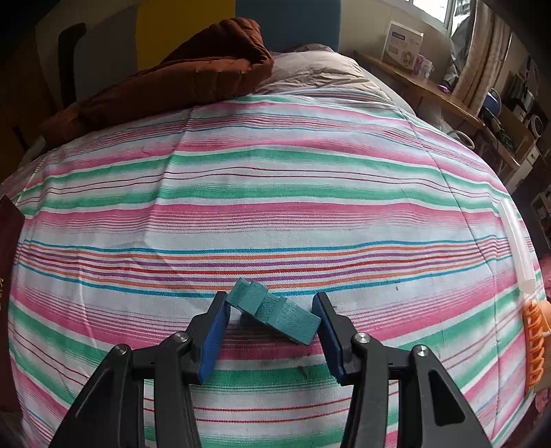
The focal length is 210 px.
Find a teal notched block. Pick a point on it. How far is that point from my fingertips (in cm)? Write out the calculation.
Where the fingertips would meet: at (272, 299), depth ≈ 12.9 cm
Teal notched block: at (272, 310), depth ≈ 9.9 cm
Forward = object depth - fingertip depth = 9.9 - 12.9 = -3.0 cm
Right of the fingertips ≈ 0.0 cm
Down from the fingertips ≈ -0.3 cm
Distance = sqrt(forward^2 + right^2 + down^2) = sqrt((-3.0)^2 + 0.0^2 + (-0.3)^2) = 3.0 cm
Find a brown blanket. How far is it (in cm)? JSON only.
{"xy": [224, 61], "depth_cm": 19.8}
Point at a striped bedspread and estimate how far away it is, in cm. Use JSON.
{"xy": [303, 193], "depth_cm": 16.9}
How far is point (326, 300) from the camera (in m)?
0.108
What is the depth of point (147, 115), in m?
0.230
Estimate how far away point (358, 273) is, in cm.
13.7
